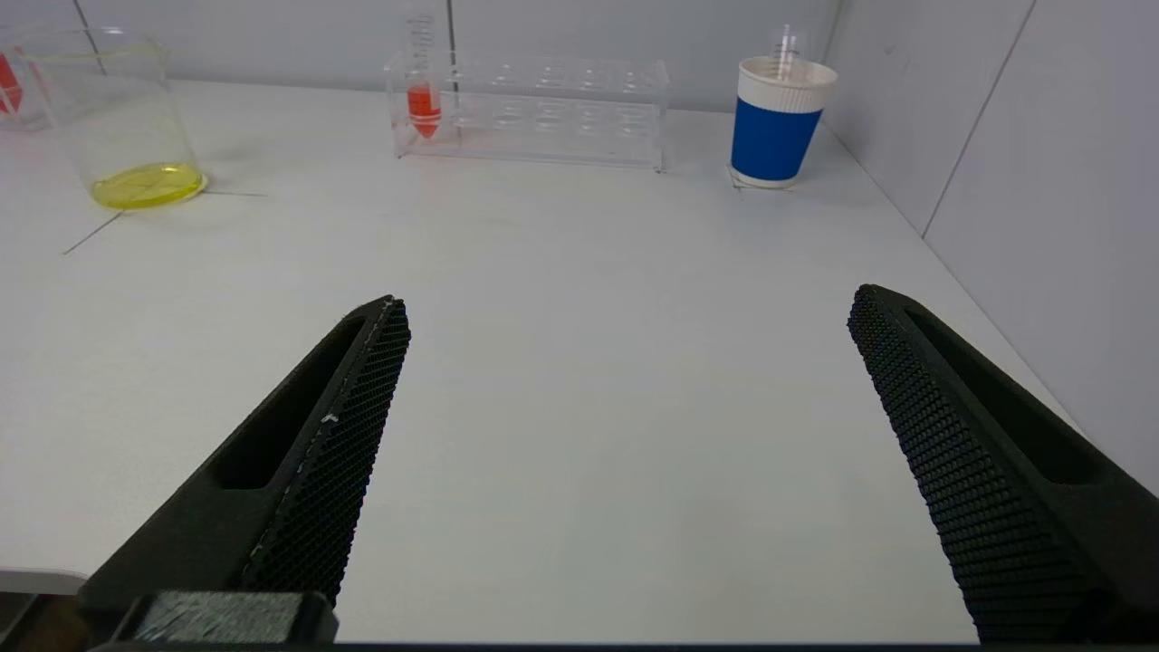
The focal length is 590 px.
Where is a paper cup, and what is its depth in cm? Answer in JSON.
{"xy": [779, 102], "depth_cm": 45.2}
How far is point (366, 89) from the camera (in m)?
0.670
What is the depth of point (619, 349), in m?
0.330
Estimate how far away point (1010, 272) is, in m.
0.359
